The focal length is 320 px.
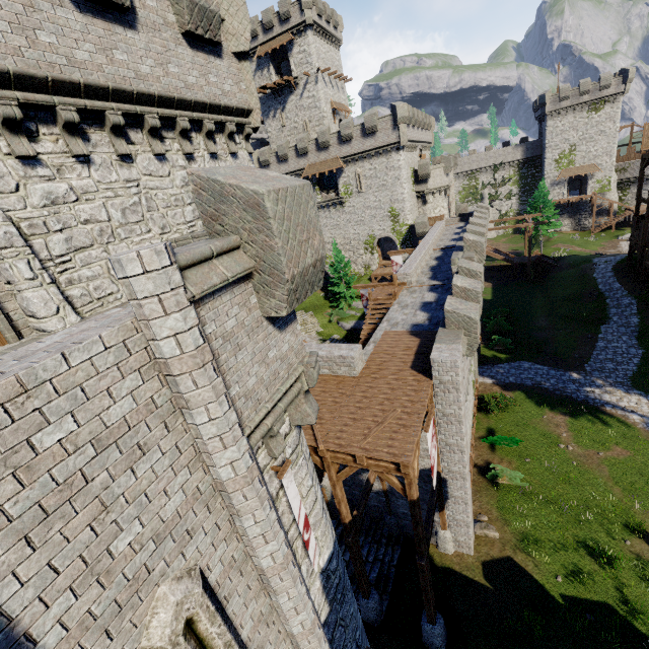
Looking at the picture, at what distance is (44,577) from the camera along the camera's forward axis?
295 cm

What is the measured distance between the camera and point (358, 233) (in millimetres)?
43312

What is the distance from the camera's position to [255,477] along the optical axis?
4.71m

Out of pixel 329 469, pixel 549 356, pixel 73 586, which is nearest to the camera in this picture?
pixel 73 586

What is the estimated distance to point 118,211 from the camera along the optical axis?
7.54 metres

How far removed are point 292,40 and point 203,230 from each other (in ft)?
153

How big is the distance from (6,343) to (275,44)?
50949 mm

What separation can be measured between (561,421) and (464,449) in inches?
532

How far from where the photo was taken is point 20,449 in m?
2.82

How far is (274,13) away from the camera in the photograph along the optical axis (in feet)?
133

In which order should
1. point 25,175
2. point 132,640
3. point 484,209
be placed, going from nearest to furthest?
1. point 132,640
2. point 25,175
3. point 484,209

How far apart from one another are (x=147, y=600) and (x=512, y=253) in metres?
63.7

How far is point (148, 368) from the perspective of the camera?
387 cm

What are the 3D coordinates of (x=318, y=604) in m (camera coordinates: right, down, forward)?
(-0.13, 6.46, 7.47)

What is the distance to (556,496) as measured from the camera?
17.0 metres

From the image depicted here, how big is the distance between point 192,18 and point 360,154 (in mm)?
33380

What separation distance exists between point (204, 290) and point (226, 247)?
80cm

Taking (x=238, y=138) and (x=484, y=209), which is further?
(x=484, y=209)

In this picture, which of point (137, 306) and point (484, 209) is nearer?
point (137, 306)

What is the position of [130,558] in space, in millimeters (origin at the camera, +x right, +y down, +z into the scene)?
(-2180, 2624, 3643)

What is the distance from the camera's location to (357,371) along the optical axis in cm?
1354

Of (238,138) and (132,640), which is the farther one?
(238,138)

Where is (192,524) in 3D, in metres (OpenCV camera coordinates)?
(-1.79, 2.70, 4.38)
